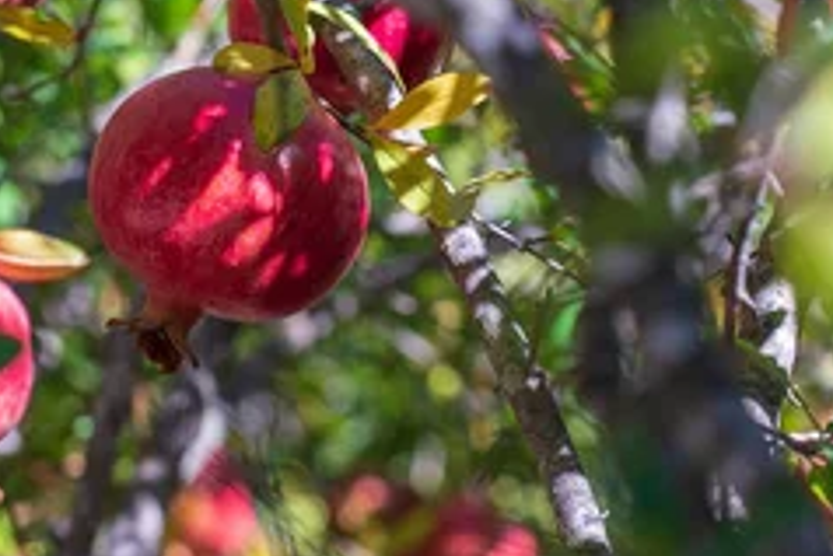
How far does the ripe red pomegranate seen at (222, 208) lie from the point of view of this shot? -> 109.8cm
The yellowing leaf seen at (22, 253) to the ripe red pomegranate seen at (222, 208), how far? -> 9.0cm
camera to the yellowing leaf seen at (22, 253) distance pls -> 116.1cm
